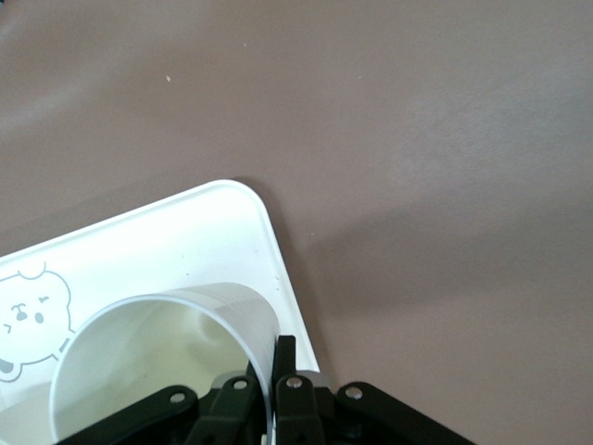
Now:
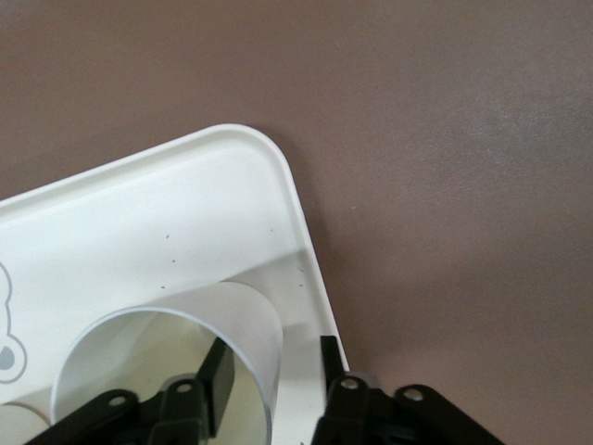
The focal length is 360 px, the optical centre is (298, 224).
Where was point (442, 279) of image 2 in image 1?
[374, 282]
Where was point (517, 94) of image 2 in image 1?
[420, 154]
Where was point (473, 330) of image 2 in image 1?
[396, 317]
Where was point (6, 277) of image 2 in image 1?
[66, 288]
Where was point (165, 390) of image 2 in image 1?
on the gripper
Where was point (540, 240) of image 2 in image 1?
[440, 254]
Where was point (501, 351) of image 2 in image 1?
[416, 331]
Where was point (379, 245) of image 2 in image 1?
[330, 259]
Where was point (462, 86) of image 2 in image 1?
[383, 149]
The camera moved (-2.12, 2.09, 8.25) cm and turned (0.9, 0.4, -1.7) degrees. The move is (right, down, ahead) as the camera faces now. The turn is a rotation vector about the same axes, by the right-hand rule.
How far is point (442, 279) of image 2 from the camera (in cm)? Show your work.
Match in image 1: (374, 282)
Lens distortion: small
With the camera's turn undone = (374, 282) rotated by (-0.9, -0.4, 1.7) degrees = (370, 290)
Shift in x = 370 − 442 = -72 px
Pixels from centre = 370 − 298 = 72 px
Depth = (focal length × move right − pixels from centre × move ahead) ÷ shift = (360 × (-2.12) − 72 × 8.25) ÷ (-72) = (-763.2 − 594) ÷ (-72) = -1357.2 ÷ (-72) = 18.9 cm
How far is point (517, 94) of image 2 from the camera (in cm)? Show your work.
Match in image 1: (420, 154)
Lens distortion: small
With the camera's turn undone = (420, 154) rotated by (-0.9, -0.4, 1.7) degrees = (419, 164)
Shift in x = 419 − 517 = -98 px
Pixels from centre = 419 − 298 = 121 px
Depth = (focal length × move right − pixels from centre × move ahead) ÷ shift = (360 × (-2.12) − 121 × 8.25) ÷ (-98) = (-763.2 − 998.25) ÷ (-98) = -1761.45 ÷ (-98) = 18.0 cm
